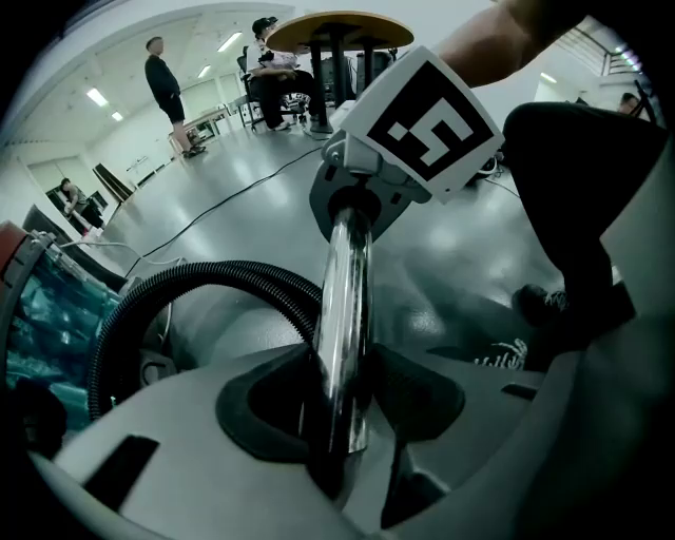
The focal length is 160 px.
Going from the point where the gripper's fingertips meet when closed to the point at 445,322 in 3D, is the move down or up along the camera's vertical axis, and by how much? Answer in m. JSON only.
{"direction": "down", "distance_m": 0.048}

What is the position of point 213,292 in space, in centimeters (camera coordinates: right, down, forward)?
(-28.5, 6.1, 31.0)

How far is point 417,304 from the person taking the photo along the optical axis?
27.1 cm

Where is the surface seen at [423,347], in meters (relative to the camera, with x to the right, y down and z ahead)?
(0.143, 0.135, 0.228)

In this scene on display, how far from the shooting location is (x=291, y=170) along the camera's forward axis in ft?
1.989

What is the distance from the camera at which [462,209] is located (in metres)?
0.415

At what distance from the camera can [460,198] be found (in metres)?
0.447

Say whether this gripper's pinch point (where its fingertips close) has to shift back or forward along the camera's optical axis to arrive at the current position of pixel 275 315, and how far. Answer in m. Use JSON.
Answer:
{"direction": "forward", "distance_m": 0.166}

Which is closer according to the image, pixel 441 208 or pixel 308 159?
pixel 441 208

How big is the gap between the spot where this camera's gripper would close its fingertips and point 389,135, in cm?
13.6

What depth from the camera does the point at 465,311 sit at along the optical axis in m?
0.253

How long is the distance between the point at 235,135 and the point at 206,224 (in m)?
2.252

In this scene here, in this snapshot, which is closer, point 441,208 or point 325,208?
point 325,208

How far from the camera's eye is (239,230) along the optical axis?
0.418 meters

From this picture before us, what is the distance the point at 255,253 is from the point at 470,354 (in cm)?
49.6

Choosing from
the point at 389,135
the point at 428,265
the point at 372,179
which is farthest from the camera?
the point at 428,265

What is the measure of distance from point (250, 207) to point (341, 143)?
490 mm

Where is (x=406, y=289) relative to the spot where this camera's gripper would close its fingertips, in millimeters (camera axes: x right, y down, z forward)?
(125, -9, 179)

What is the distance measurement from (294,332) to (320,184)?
0.235 meters

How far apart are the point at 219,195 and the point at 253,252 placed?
454 mm

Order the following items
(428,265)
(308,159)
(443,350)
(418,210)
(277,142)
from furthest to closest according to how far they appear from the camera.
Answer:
(277,142) > (308,159) > (418,210) > (428,265) > (443,350)

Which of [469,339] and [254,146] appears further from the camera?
[254,146]

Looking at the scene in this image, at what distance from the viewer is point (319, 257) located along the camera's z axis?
343mm

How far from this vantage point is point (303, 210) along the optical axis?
17.32 inches

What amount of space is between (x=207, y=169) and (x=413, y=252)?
141.4 centimetres

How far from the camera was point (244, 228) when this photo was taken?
0.421 metres

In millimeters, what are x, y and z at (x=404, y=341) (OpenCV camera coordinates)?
(112, 124, 237)
